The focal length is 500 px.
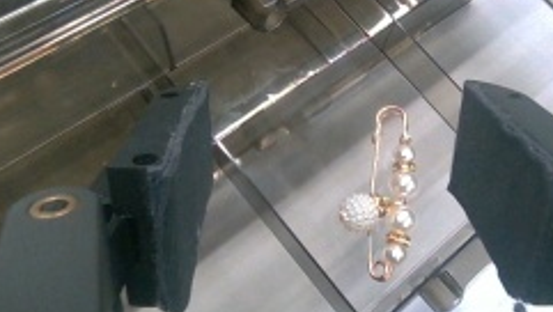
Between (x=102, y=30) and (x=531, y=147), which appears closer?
(x=531, y=147)

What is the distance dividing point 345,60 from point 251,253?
9.4 centimetres

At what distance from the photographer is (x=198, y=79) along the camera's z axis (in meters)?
0.21

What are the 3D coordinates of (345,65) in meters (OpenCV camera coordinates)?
(0.030, -0.039, 0.217)

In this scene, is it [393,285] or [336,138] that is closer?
[393,285]

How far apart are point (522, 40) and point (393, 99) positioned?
73mm

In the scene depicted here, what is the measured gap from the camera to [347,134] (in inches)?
8.01

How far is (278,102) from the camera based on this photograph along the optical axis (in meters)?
0.21

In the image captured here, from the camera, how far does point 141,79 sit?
0.410ft

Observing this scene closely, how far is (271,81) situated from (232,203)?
0.06 metres

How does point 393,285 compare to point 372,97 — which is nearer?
point 393,285

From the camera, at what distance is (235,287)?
177mm

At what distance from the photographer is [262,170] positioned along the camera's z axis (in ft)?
0.64

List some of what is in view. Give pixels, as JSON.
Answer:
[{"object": "smoky transparent plastic drawer box", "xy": [161, 30]}]

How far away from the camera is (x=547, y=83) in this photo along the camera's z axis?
0.22 meters

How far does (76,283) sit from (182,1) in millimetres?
74

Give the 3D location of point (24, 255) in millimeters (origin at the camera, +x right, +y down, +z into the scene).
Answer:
(-33, 13, 67)

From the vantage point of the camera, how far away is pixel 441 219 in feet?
0.62
